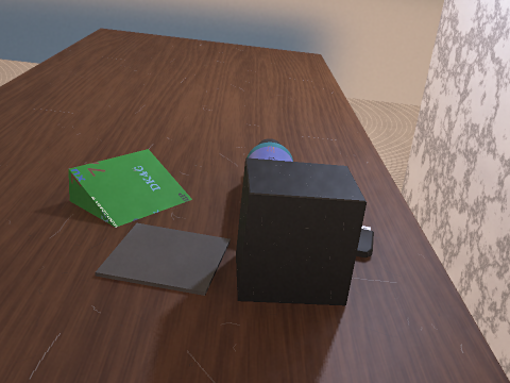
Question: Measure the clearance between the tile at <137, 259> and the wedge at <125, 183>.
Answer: 9 millimeters

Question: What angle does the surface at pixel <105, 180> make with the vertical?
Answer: 64°

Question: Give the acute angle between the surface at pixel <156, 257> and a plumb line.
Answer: 90°

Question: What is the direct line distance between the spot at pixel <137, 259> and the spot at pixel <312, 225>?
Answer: 143 millimeters

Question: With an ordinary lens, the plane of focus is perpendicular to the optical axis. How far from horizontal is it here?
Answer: 66°

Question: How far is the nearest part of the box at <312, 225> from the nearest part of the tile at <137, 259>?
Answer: 9 millimeters

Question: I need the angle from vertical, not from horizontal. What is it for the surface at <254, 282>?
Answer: 0°

